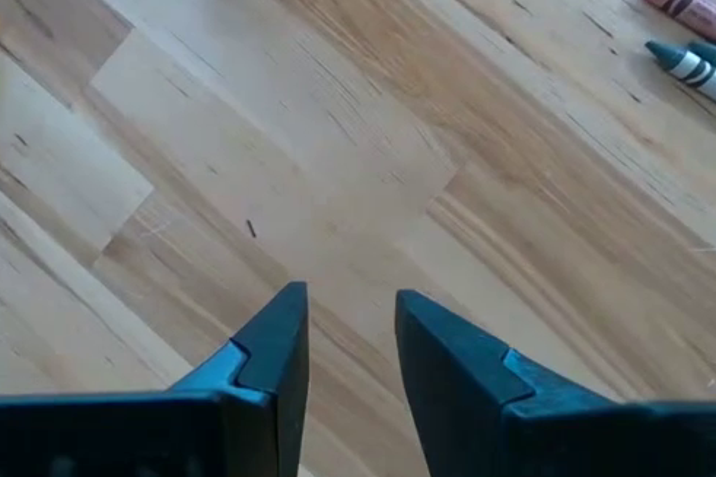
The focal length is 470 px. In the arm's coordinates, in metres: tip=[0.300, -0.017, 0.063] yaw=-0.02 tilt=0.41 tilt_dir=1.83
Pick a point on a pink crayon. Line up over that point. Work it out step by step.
Pink crayon: pixel (700, 15)
Going straight down, the gripper lands at: (370, 281)
Offset right in the image ≈ 0.121 m
Offset up in the image ≈ 0.097 m
Image right, in the arm's axes = (cos(yaw), sin(yaw)) = (cos(-0.02), sin(-0.02)) = (1.000, -0.020)
Image up, in the arm's axes = (-sin(yaw), cos(yaw)) = (0.020, 1.000)
Move = offset right × image right + offset up × image up = 0.121 × (1.000, -0.020) + 0.097 × (0.020, 1.000) = (0.123, 0.095) m
New position = tip + move = (0.300, -0.017) + (0.123, 0.095) = (0.423, 0.078) m
Distance to move = √(0.123² + 0.095²) = 0.155 m
Lined up already (within 0.02 m)? 0.155 ≥ 0.02, so no
